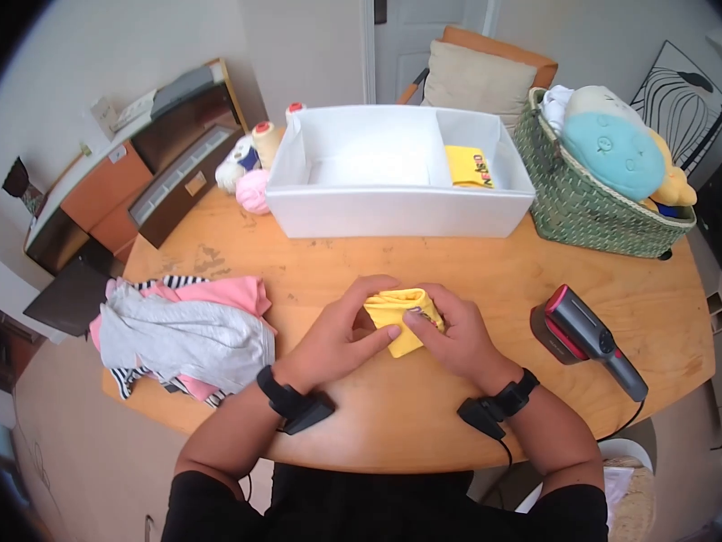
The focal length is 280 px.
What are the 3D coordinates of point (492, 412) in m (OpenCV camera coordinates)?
(0.157, 0.173, 0.279)

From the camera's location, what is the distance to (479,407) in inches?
11.34

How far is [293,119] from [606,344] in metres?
0.602

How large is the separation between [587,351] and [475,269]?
217 mm

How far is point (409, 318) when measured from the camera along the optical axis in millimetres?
303

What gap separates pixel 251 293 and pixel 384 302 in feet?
0.627

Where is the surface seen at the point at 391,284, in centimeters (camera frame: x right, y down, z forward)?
(3.3, 1.5, 30.5)

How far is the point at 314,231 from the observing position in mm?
426

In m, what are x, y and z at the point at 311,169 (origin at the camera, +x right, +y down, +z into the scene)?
(-0.099, -0.198, 0.512)

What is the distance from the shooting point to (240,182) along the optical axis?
42.3 cm

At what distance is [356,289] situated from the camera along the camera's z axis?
292mm

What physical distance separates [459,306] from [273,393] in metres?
0.223

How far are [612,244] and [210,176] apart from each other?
80.7 centimetres

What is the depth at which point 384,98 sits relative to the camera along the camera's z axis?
1354mm

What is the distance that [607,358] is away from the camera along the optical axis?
0.828 feet

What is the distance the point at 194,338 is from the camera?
1.011ft

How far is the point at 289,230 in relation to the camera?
1.401 feet
